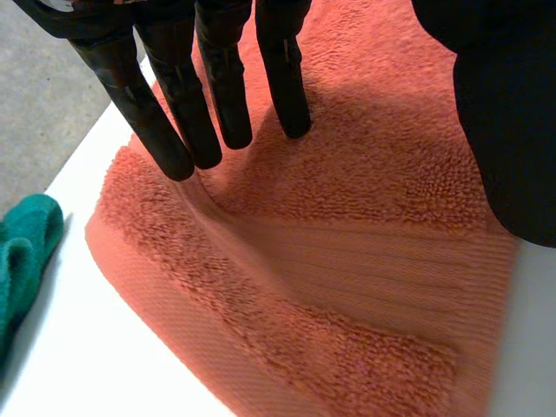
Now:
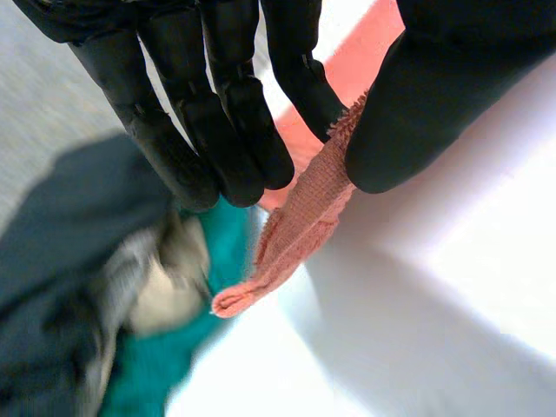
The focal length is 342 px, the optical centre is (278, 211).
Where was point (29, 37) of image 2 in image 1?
out of view
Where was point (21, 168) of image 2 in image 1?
out of view
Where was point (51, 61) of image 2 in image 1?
out of view
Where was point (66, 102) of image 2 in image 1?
out of view
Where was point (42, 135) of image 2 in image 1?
out of view
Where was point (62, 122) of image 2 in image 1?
out of view
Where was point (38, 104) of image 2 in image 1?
out of view
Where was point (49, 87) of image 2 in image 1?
out of view
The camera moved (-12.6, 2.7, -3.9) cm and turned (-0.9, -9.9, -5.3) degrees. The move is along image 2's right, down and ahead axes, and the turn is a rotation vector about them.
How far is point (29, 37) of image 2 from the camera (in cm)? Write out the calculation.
Same point in image 1: out of view, so can't triangulate
Depth by eye ≈ 49.0 cm
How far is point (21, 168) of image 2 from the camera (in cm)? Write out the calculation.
Same point in image 1: out of view, so can't triangulate
Depth by eye ≈ 53.4 cm
